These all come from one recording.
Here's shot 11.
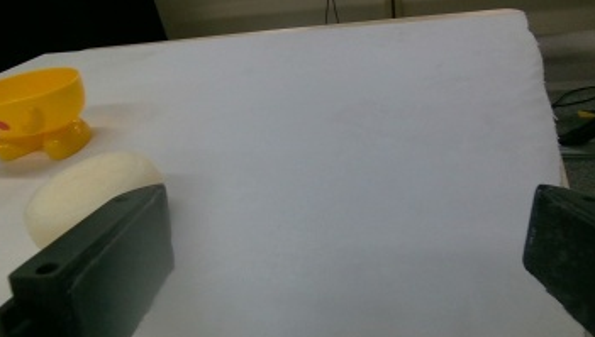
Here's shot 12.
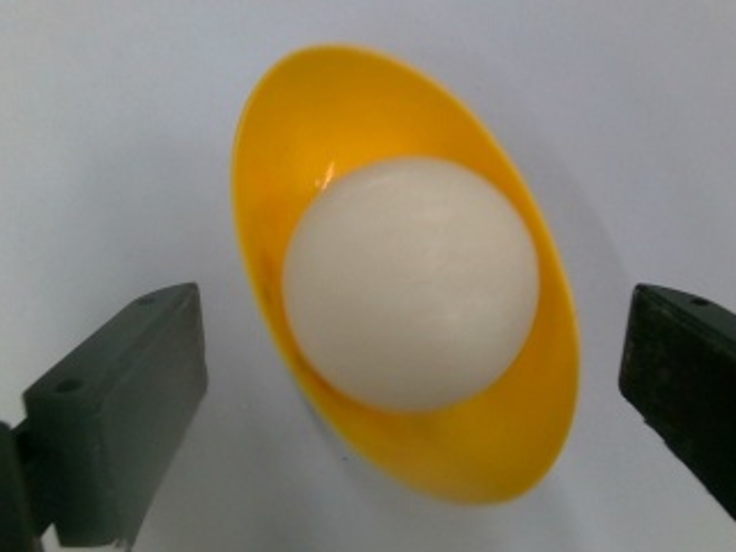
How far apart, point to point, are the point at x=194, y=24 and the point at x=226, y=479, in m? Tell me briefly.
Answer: About 0.167 metres, straight-line.
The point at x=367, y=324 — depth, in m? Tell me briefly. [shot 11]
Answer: Roughly 0.131 metres from the viewpoint.
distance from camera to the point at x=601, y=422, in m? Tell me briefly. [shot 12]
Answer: Maybe 0.175 metres.
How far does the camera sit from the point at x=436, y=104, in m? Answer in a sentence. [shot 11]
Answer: The point at x=436, y=104 sits about 0.244 metres away.
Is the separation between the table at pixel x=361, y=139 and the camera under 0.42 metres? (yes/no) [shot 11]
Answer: Yes
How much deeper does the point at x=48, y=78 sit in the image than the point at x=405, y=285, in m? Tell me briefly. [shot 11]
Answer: About 0.181 metres further away.
